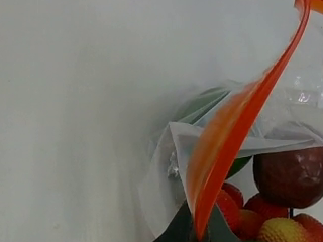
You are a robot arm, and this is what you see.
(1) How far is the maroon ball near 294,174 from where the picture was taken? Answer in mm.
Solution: 248
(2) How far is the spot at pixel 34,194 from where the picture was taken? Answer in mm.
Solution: 256
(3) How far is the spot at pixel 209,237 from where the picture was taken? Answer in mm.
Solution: 100
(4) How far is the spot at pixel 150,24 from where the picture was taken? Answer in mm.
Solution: 344
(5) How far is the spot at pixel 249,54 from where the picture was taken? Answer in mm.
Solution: 400
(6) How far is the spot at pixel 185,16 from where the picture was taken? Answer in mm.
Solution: 368
